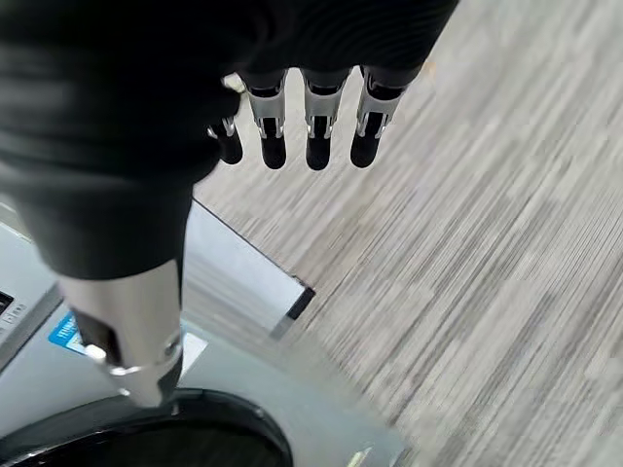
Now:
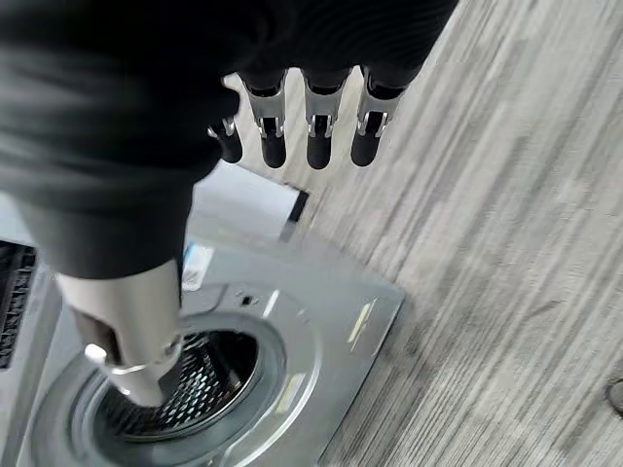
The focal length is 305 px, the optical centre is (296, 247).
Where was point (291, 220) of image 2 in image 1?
[290, 316]
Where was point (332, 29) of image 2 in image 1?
on the gripper
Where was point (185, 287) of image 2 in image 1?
hidden
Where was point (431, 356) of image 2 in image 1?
out of view
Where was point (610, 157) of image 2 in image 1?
out of view
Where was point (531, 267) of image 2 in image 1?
[561, 448]
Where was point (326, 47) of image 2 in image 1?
on the gripper
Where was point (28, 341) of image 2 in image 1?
out of view
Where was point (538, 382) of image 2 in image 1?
out of view
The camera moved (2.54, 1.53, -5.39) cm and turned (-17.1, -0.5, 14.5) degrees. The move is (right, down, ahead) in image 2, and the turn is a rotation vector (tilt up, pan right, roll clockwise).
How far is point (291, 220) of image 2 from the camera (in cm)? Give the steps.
Match in image 1: (290, 316)
Lens distortion: small
With the camera's turn undone = (290, 316) rotated by (17.1, 0.5, -14.5) degrees = (298, 224)
Parallax in x = 298 - 291 = 7 px, too small to triangulate
Depth ~ 106.5 cm
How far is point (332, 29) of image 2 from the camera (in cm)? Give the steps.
Match in image 1: it moves with the camera, so can't triangulate
Depth ~ 6.5 cm
